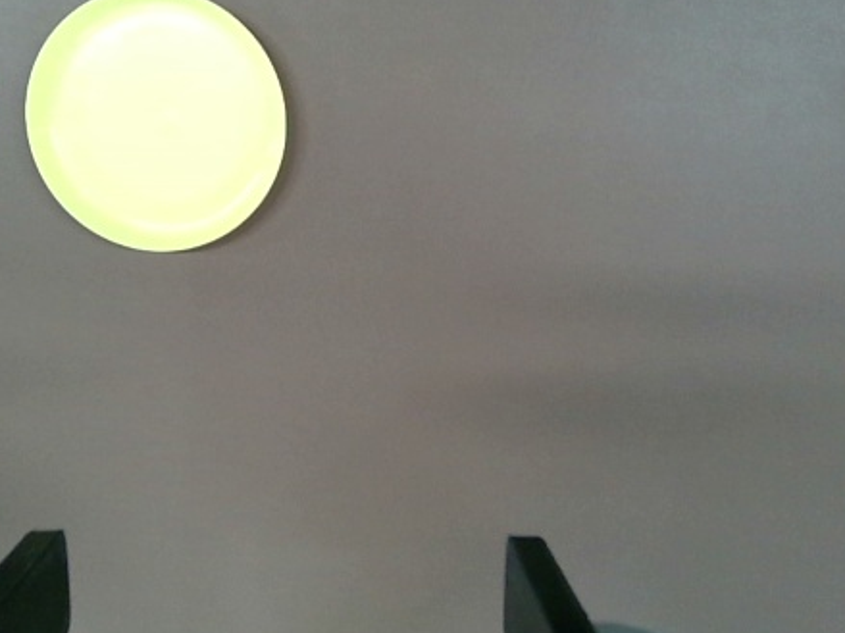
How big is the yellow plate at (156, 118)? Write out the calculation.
Actual size ≈ 18.5 cm
Edge pixels: (61, 23), (250, 212)
Size in the image = √((250 - 61)² + (212 - 23)²) = 267 px
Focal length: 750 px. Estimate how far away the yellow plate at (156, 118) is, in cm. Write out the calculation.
Distance = focal length · actual size / size in the image = 750 · 18.5 / 267 = 52.0 cm
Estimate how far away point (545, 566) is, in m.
0.13
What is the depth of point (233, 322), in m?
0.58
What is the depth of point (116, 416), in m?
0.59
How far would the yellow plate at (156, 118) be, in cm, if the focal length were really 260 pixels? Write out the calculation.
Distance = focal length · actual size / size in the image = 260 · 18.5 / 267 = 18.0 cm
